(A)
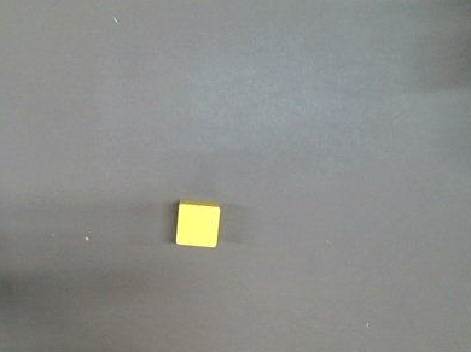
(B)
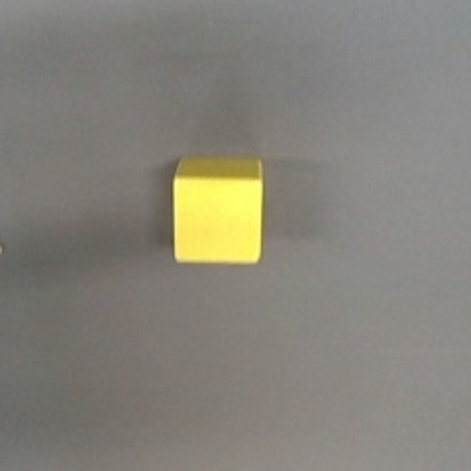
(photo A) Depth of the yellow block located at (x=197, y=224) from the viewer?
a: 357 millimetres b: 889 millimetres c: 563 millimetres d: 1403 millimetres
c: 563 millimetres

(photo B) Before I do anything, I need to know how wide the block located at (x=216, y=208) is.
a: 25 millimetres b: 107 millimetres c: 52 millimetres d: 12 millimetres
c: 52 millimetres

